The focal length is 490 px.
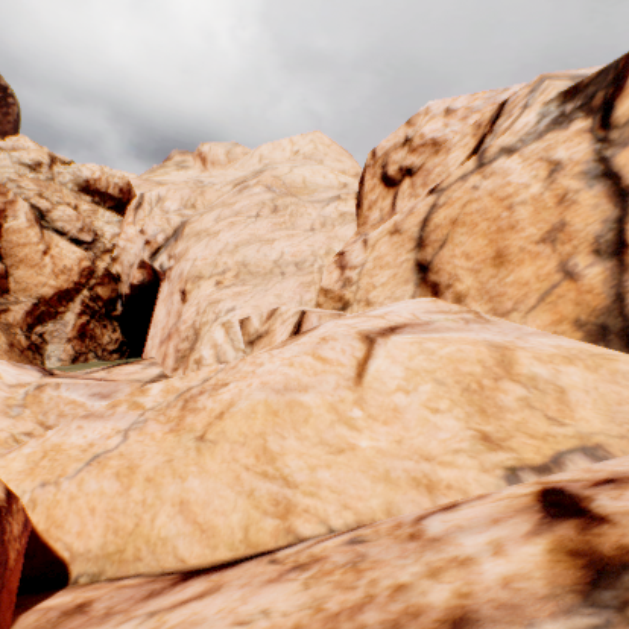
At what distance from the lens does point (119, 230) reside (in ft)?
85.8

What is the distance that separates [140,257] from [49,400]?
10.7 m

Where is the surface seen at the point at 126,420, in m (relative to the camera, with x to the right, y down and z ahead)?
(-3.60, 2.03, 8.98)

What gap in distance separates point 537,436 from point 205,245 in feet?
46.2

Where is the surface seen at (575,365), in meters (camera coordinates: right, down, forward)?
(3.87, 0.79, 7.38)

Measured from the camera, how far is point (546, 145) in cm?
1074

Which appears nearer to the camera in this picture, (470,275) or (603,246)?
(603,246)

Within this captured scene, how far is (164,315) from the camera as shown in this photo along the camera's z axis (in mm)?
17673

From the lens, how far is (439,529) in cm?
401

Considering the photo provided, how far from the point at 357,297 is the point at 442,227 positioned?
8.74 ft

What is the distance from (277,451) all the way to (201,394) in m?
2.45

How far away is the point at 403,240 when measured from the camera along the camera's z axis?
41.0 ft

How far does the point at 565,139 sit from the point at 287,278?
8.14m

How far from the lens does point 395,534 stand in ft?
14.0

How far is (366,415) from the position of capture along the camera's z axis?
730cm

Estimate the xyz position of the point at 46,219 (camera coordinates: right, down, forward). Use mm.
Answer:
(-12811, -4433, 23286)

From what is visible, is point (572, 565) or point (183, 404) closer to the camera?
point (572, 565)

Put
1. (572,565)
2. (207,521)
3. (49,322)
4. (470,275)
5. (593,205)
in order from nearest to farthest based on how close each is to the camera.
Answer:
(572,565) → (207,521) → (593,205) → (470,275) → (49,322)

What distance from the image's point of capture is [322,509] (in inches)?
242

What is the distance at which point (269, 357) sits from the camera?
8967 mm

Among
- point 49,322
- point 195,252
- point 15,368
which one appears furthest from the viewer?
point 49,322

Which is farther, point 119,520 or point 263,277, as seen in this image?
point 263,277

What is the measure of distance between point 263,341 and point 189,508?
6.29 m
